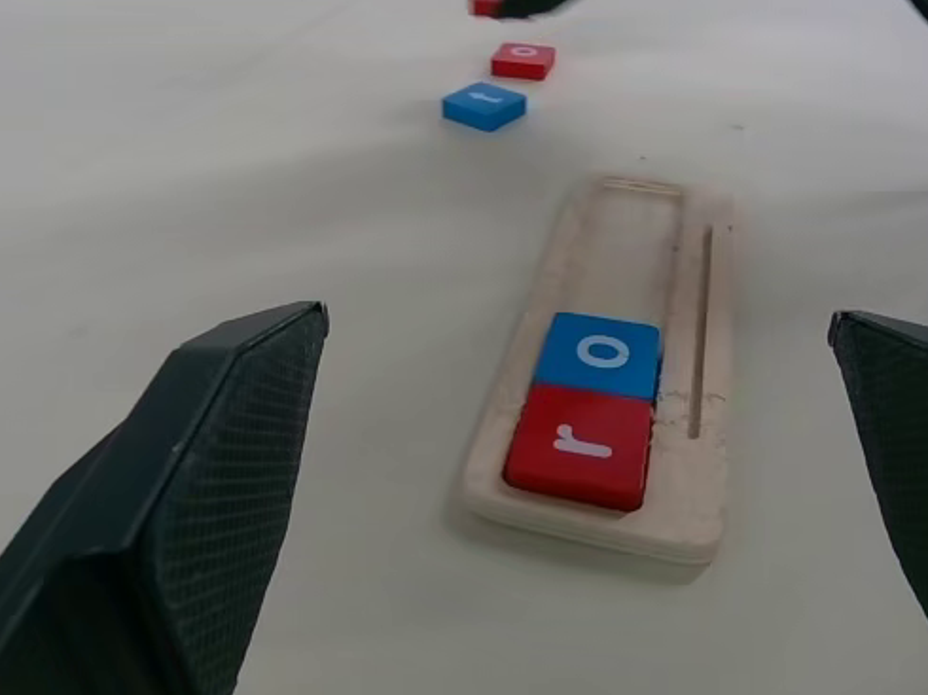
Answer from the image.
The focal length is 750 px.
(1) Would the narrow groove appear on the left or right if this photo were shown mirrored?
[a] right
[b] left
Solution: b
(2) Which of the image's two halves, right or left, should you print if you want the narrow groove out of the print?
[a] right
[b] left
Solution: b
